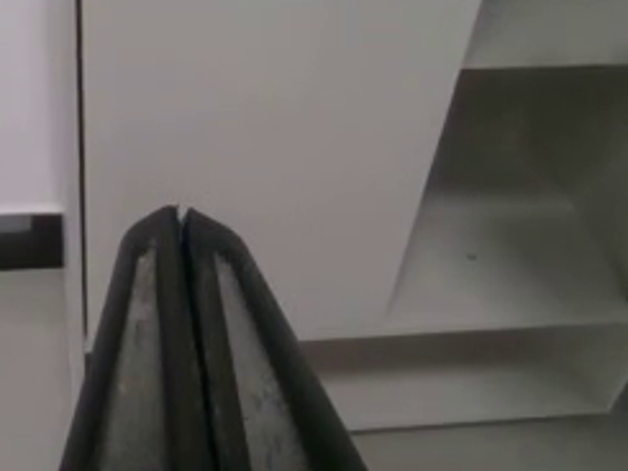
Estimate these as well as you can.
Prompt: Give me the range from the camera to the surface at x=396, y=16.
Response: around 59.6cm

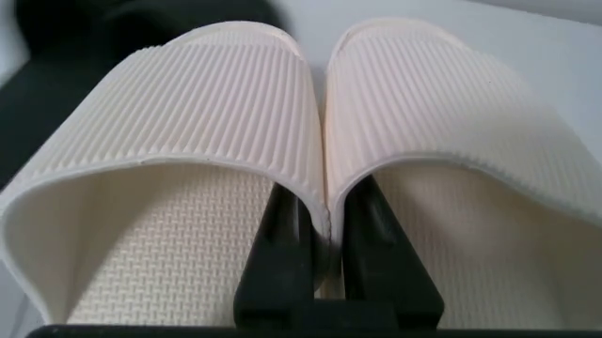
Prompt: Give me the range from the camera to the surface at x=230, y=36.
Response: around 17.2cm

